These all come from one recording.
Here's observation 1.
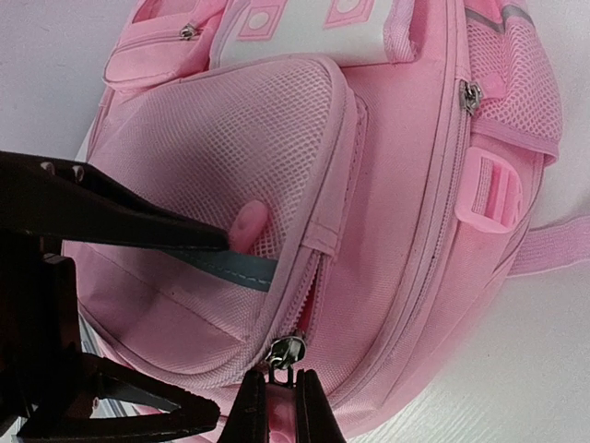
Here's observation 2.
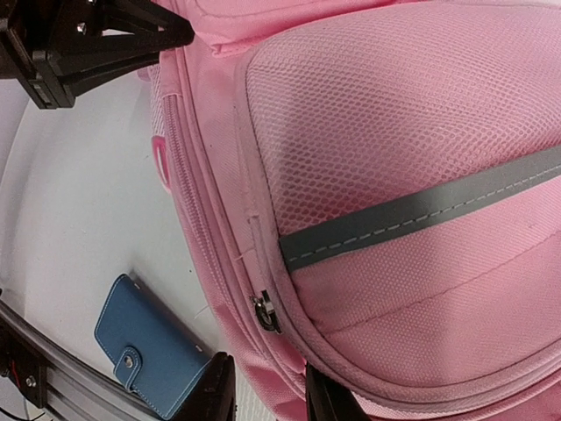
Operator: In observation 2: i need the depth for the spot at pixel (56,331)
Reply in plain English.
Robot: Maybe 10.1 inches.
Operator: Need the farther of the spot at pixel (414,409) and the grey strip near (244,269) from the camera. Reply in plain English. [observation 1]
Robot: The spot at pixel (414,409) sits farther back.
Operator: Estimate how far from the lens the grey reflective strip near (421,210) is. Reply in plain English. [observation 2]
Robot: Looks like 3.3 inches.
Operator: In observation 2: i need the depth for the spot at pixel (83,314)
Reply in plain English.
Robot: Looks like 9.7 inches.
